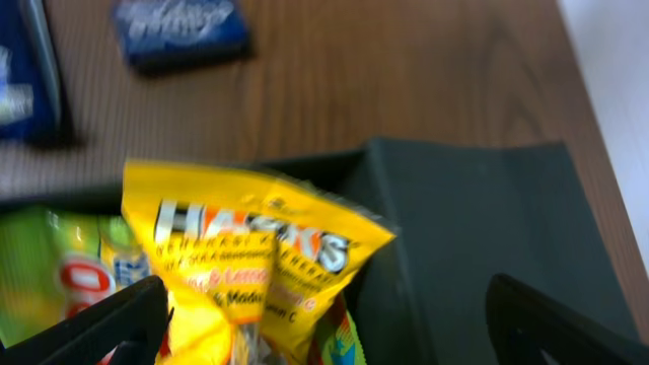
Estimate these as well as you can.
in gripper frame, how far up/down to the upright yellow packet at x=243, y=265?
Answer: down: 2.2 centimetres
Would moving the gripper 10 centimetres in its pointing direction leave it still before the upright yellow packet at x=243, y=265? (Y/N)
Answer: N
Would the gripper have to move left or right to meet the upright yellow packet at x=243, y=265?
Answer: left
